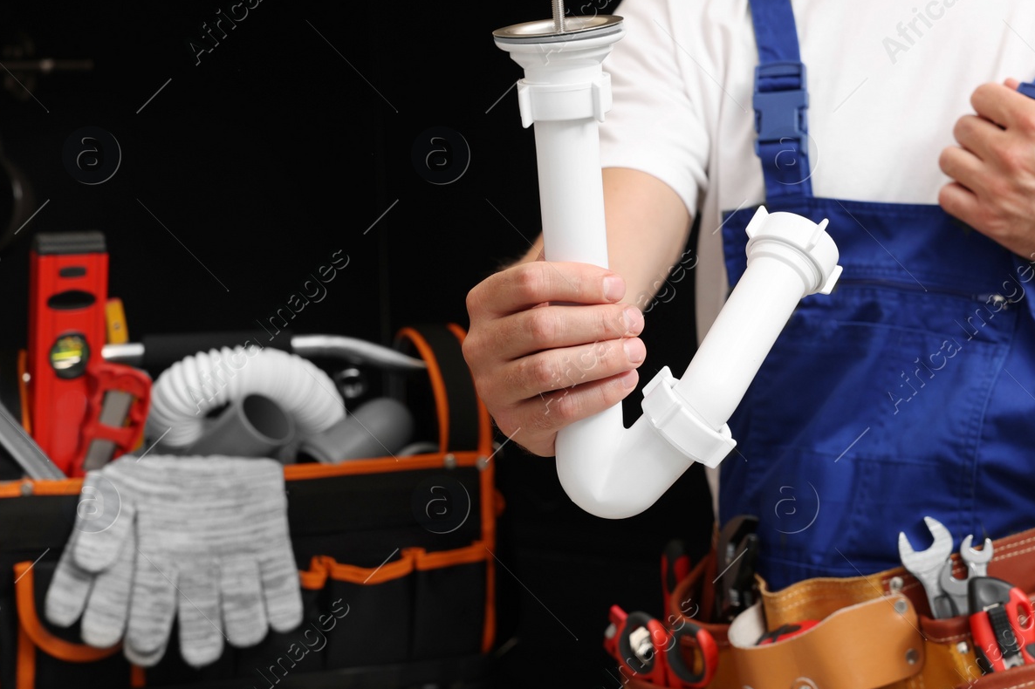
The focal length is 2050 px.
Q1. how long is the plastic slip nut at pixel (684, 422)
(A) 3cm
(B) 5cm
A1. (B) 5cm

Q2. Measure the width of the white plastic p-trap pipe at pixel (578, 235) from the image.
(A) 14cm
(B) 29cm
A2. (A) 14cm

Q3. Would a 20cm slot accommodate the gray knit work glove at pixel (200, 551) widthwise?
(A) No
(B) Yes
A3. (B) Yes

Q4. Tell which is farther away: the silver open-end wrench at pixel (929, 564) or the red spirit level at pixel (75, 356).
(A) the red spirit level
(B) the silver open-end wrench
A4. (A) the red spirit level

Q5. Along the viewing direction, how far away is the white plastic p-trap pipe at pixel (578, 235)?
(A) 103cm
(B) 22cm
(C) 225cm
(D) 47cm
A5. (A) 103cm

